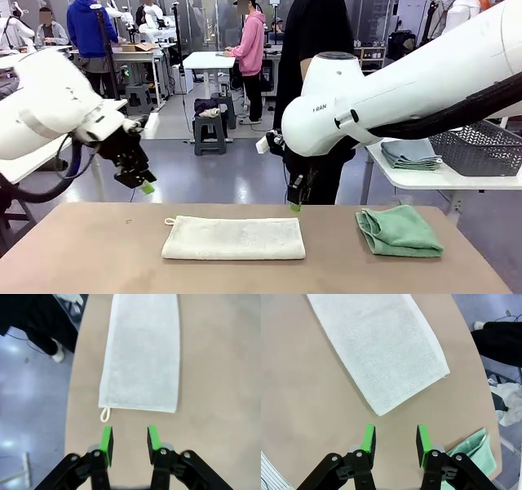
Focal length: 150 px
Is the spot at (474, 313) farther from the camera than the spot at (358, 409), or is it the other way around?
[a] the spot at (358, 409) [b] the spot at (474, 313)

b

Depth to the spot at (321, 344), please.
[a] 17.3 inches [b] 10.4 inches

b

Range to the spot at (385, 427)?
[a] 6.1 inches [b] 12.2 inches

b

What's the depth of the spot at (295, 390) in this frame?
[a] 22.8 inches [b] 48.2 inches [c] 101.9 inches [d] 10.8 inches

d

